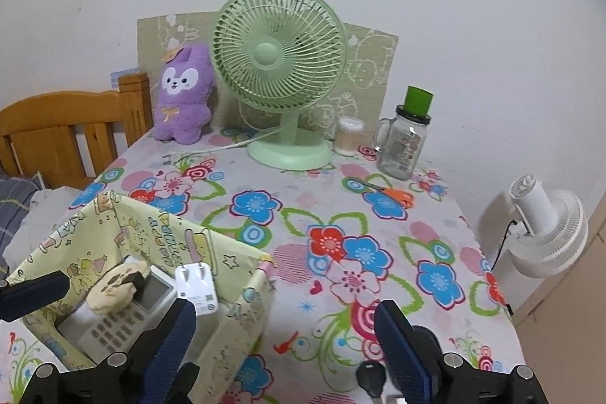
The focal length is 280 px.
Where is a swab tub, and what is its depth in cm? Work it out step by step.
Location: (349, 134)
Endpoints: (334, 134), (362, 139)
Apparent span = sqrt((362 - 334)^2 + (139 - 134)^2) = 28 px
True span ≈ 5.9 cm
Distance from the camera = focal length * true span / apparent span = 280 * 5.9 / 28 = 59.0 cm
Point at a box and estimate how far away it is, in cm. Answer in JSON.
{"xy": [237, 327], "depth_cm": 16.7}
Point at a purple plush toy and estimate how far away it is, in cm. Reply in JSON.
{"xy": [183, 98], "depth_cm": 48.9}
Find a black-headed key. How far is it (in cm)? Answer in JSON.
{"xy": [371, 379], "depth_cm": 22.7}
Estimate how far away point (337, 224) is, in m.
0.395
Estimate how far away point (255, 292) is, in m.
0.186
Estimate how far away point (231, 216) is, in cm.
38.4
